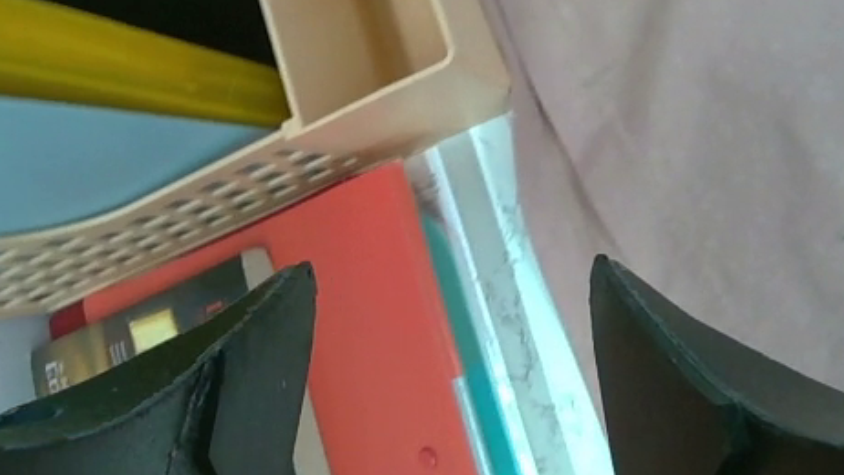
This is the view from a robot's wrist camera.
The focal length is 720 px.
Depth-wise, along the approach, the tan divided tray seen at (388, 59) lies in front of the fingers by 0.178 meters.
Compared with the fingertips, the tan divided tray sits off to the side by 0.030 meters left.
